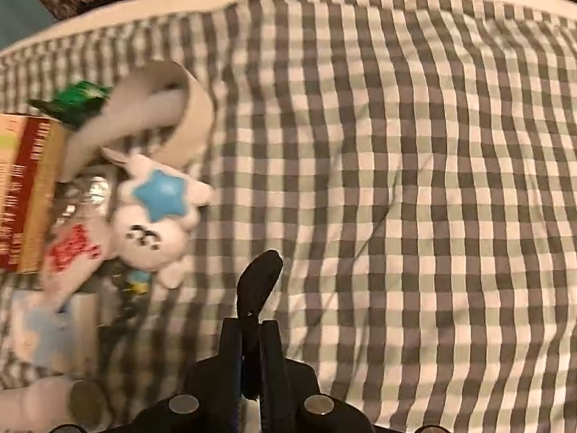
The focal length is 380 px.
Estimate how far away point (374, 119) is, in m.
0.203
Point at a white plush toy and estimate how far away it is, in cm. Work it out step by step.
Pixel: (155, 215)
Endpoints: (116, 210), (189, 233)
Apparent size = √((189 - 116)² + (233 - 210)²) = 77 px
Physical size ≈ 4.3 cm
Distance = focal length × physical size / apparent size = 380 × 4.3 / 77 = 21.2 cm
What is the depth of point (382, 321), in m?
0.183
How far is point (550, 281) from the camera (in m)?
0.158
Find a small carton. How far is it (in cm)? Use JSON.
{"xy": [13, 154], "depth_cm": 20.5}
